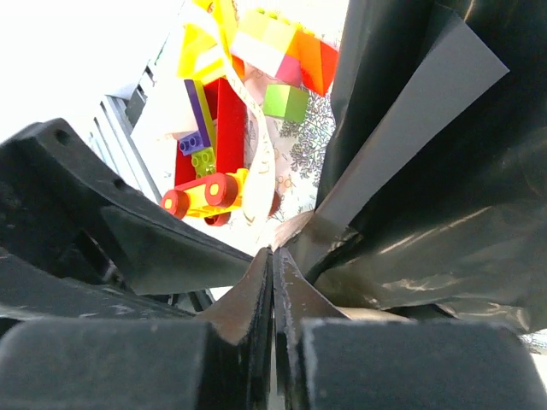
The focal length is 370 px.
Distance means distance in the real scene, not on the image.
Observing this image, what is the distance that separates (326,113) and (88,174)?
18.7 cm

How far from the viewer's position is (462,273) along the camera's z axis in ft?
0.686

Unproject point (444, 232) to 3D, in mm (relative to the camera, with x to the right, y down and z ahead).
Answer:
(104, 17, 222)

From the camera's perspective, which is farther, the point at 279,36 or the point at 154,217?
the point at 279,36

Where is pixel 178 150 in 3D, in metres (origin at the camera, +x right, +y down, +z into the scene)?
(-0.091, -0.052, 0.356)

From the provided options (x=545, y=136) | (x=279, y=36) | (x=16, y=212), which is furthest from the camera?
(x=279, y=36)

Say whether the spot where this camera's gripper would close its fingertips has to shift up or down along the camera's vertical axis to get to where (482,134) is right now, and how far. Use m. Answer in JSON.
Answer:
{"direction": "up", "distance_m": 0.061}

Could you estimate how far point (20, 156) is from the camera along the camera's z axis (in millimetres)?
155

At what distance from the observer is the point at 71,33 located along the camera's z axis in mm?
462

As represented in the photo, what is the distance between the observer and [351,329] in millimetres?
33

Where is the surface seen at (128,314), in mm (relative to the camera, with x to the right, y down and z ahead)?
(-52, 40, 133)

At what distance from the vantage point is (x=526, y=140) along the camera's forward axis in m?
0.201

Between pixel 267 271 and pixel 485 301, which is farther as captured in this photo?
pixel 485 301

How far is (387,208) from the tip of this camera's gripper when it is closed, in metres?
0.114

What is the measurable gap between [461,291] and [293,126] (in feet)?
0.590

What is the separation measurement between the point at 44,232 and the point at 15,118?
17.90 inches

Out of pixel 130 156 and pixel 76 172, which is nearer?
pixel 76 172

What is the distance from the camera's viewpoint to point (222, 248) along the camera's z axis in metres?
0.173

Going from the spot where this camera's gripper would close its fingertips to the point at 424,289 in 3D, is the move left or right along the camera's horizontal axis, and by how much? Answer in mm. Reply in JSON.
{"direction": "right", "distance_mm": 90}

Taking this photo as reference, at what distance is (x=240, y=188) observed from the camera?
28.6cm

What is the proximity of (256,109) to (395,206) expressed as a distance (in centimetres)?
15.0

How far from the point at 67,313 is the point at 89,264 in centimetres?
5.7

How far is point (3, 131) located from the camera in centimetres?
51.6

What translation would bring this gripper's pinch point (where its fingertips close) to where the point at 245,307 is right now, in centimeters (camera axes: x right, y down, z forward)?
(-0.7, 0.3, -6.5)

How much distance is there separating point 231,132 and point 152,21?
0.915ft

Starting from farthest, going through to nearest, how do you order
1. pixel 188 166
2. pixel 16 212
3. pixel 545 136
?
pixel 188 166 > pixel 545 136 > pixel 16 212

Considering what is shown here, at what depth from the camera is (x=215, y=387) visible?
37mm
